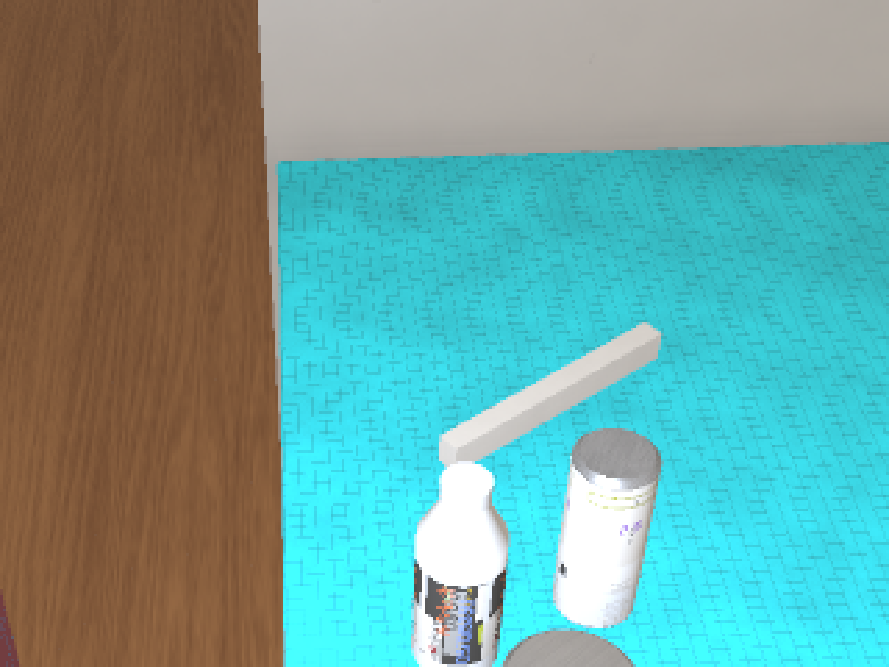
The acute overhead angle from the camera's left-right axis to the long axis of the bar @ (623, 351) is 41°.
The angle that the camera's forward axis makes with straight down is 51°.
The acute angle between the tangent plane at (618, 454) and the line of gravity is 90°.
